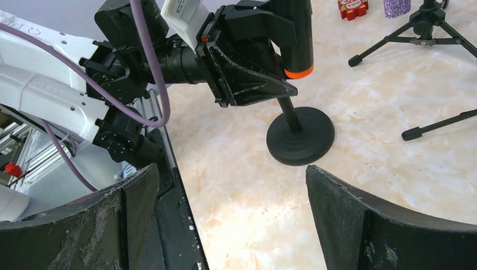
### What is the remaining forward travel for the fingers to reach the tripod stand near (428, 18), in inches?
The approach-axis offset between the TCP and the tripod stand near (428, 18) is 10.7 in.

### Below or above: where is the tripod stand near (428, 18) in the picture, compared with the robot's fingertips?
The tripod stand near (428, 18) appears above the robot's fingertips in the picture.

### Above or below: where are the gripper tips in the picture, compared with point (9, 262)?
The gripper tips appear above point (9, 262) in the picture.

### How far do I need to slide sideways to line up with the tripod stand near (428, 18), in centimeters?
The TCP must translate sideways to align with the tripod stand near (428, 18), by 27.8 cm right.

